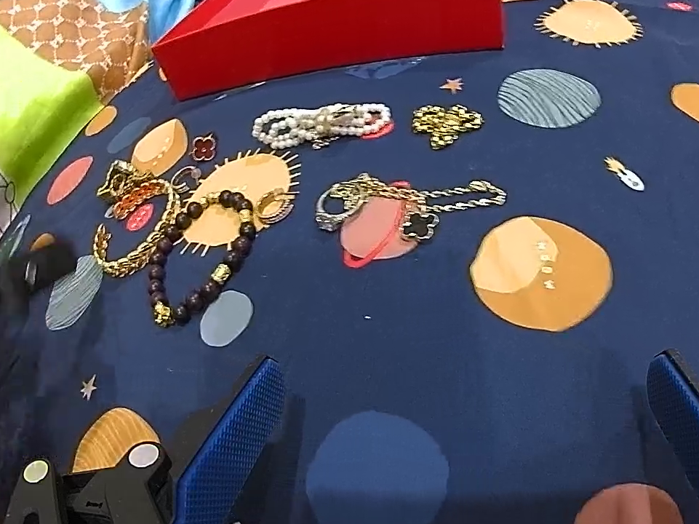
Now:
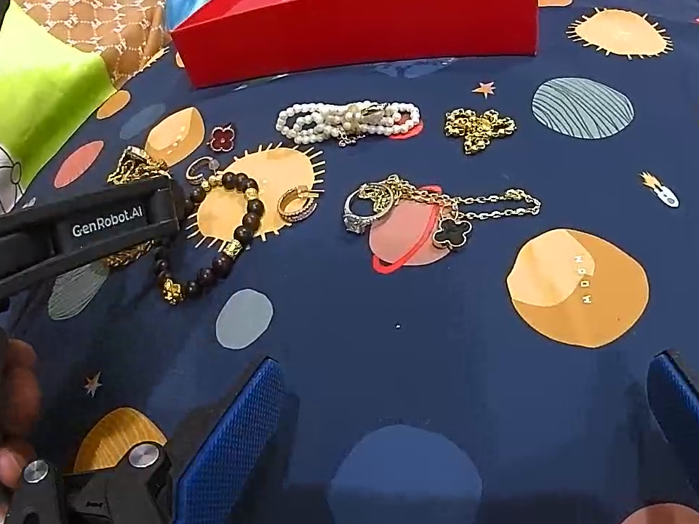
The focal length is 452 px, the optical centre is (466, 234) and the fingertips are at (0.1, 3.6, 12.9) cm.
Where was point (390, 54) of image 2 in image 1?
[362, 56]
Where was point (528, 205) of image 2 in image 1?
[492, 195]
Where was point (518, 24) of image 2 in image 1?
[485, 19]
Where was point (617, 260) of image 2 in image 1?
[580, 245]
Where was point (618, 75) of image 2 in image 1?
[586, 64]
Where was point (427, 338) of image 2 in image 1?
[395, 328]
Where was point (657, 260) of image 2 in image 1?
[620, 243]
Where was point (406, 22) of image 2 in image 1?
[375, 24]
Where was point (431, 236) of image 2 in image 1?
[399, 230]
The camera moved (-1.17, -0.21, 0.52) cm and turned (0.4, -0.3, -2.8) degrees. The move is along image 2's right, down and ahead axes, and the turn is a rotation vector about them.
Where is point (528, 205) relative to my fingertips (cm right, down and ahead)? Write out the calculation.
Same point in image 1: (492, 195)
Lens distortion: small
Corrected for the turn = (492, 195) rotated by (-0.4, 0.3, 2.8) degrees = (496, 200)
Parallax in x = 496 − 528 = -32 px
Pixels from centre = 496 − 466 = 30 px
Depth = (focal length × move right − pixels from centre × move ahead) ÷ parallax = (452 × (-1.17) − 30 × 0.52) ÷ (-32) = (-528.84 − 15.6) ÷ (-32) = -544.44 ÷ (-32) = 17.0 cm
Right of the camera = (x − centre x) × depth ÷ focal length = (528 − 466) × 17.0 ÷ 452 = 2.3 cm
Down from the camera = (y − centre y) × depth ÷ focal length = (205 − 234) × 17.0 ÷ 452 = -1.1 cm
From the fingertips = (right, down, depth) − fingertips = (2.3, -1.1, 17.0) − (0.1, 3.6, 12.9) = (2.2, -4.7, 4.1) cm
If I closed now, would that point be between the fingertips? no
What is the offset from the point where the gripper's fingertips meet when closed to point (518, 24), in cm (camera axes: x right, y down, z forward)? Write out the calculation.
Same point in image 1: (485, 19)
Lens distortion: too large to triangulate
Depth ≈ 23.1 cm
Right of the camera ≈ 2.9 cm
Down from the camera ≈ -11.7 cm
From the fingertips = (right, down, depth) − fingertips = (2.9, -11.7, 23.1) − (0.1, 3.6, 12.9) = (2.8, -15.3, 10.2) cm
If I closed now, would that point be between the fingertips? no
